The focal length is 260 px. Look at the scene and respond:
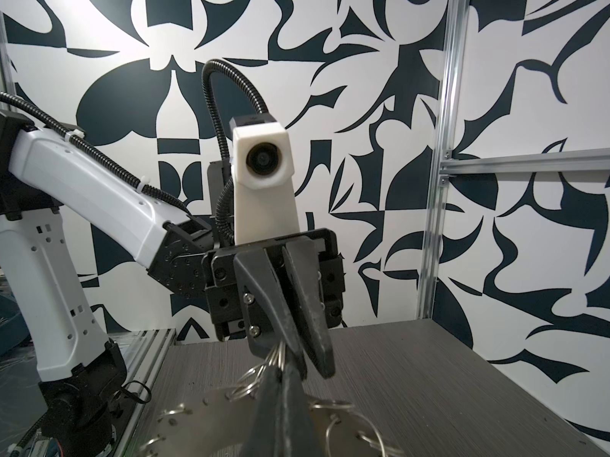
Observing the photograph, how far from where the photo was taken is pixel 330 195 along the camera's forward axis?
0.706 meters

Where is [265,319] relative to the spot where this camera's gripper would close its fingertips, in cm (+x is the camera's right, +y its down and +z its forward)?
(-1.6, 0.2, 6.5)

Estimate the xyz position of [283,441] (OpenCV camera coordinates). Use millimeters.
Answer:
(-6, 50, 63)

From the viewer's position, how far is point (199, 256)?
0.246 m

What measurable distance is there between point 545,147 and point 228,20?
0.694 metres

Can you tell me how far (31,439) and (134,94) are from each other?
2.057ft

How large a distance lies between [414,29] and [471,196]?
16.50 inches

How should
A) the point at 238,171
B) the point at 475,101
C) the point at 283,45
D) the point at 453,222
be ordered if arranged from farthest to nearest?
the point at 453,222 → the point at 475,101 → the point at 283,45 → the point at 238,171

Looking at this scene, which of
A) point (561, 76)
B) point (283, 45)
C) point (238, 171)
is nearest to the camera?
point (238, 171)

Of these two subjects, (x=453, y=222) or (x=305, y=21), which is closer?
(x=305, y=21)

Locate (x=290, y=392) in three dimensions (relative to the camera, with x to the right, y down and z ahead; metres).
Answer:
(-0.005, 0.046, 0.076)

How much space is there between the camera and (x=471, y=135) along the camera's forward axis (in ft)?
2.196

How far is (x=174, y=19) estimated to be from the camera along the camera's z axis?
551 millimetres

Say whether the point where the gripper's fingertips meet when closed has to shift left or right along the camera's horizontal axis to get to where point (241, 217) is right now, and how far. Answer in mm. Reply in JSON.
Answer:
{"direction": "left", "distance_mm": 34}

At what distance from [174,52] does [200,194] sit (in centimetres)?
30.6

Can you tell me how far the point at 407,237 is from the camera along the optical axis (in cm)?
78.4

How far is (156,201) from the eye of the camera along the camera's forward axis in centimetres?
27.8

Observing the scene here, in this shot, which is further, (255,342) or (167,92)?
(167,92)

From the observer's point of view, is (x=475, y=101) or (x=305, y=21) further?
(x=475, y=101)

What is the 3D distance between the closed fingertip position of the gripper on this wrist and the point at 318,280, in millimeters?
62

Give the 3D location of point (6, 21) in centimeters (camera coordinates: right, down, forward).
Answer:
(-62.1, -40.7, 47.9)

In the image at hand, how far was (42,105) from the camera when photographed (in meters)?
0.515

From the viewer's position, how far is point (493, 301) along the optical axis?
628 millimetres

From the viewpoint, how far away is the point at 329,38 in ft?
2.088

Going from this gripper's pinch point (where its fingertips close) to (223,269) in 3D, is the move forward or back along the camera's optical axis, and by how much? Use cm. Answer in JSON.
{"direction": "forward", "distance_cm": 7.5}

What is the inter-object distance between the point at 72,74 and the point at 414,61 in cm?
81.6

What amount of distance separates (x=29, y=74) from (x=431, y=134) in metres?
0.973
